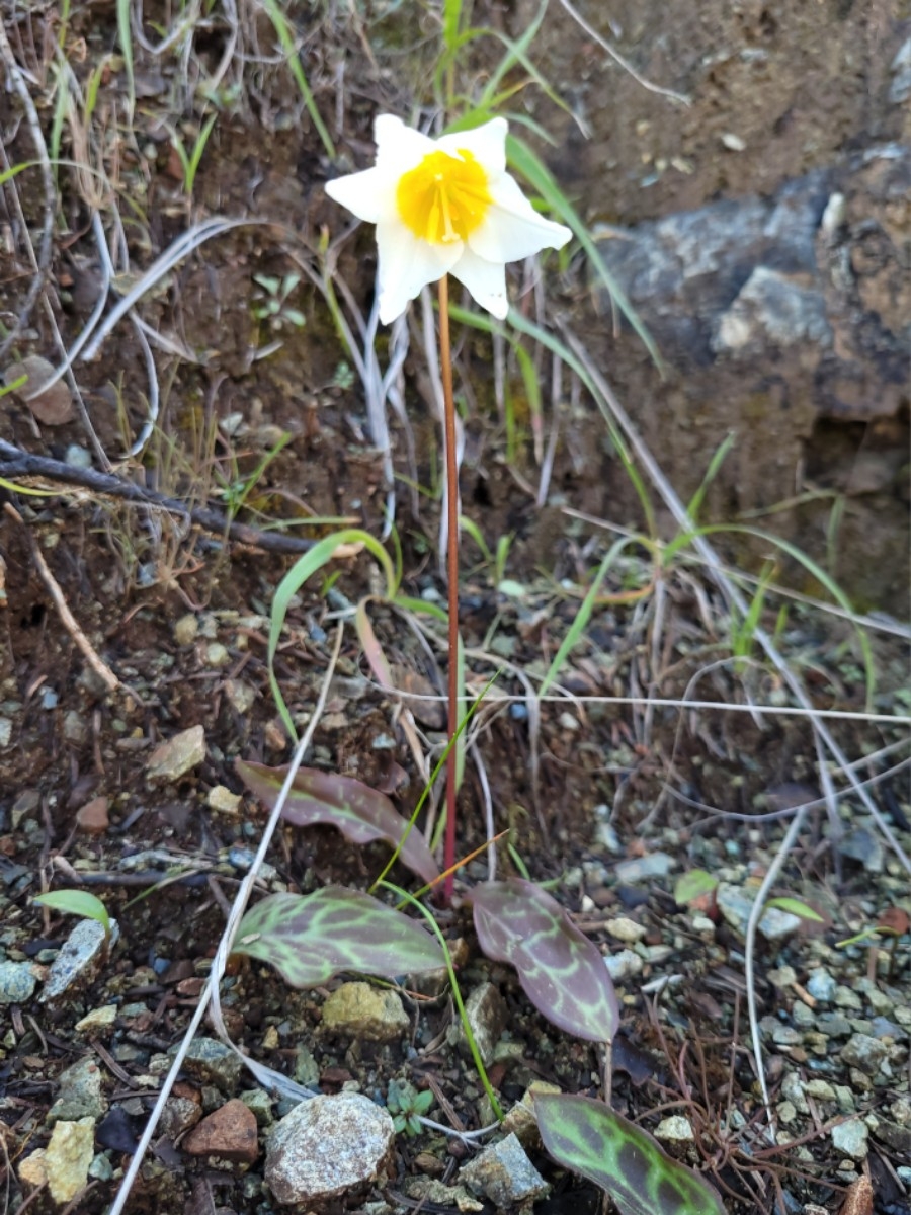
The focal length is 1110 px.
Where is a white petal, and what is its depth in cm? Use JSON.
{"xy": [514, 226], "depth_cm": 31.3}
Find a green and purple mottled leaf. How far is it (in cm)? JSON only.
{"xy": [334, 937], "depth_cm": 30.2}
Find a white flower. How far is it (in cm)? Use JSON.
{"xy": [444, 214], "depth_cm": 31.6}
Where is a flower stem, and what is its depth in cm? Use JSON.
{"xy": [454, 585], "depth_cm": 33.0}
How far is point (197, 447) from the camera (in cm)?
38.0
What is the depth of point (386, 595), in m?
0.408
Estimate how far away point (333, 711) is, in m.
0.367
